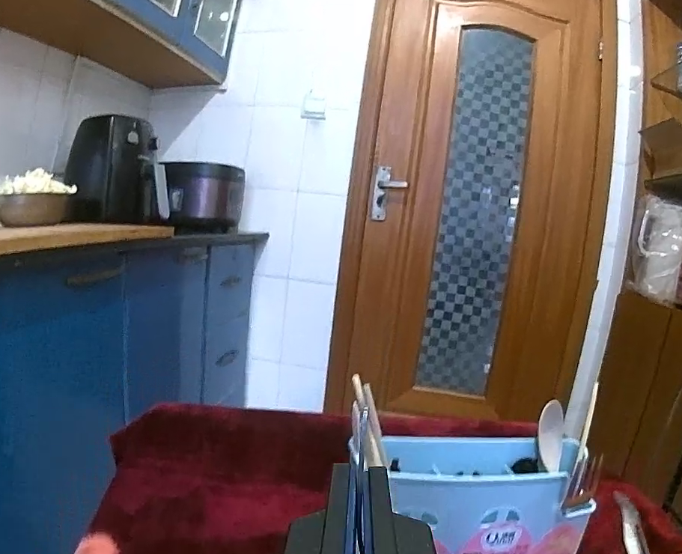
The scene depth at the wooden door at pixel column 479, row 191 is 1463 mm.
From the viewpoint of this photo, the blue counter at pixel column 0, row 311 is 491 mm away.
The distance separating the light blue utensil box at pixel column 479, row 520 and pixel column 160, row 406 is roughly 435 mm.
Compared with the light blue utensil box at pixel column 479, row 520, the red patterned cloth at pixel column 224, row 505 is farther from the lens by 100 mm.
Measured from the camera, pixel column 522, row 300 is 1462 mm away.
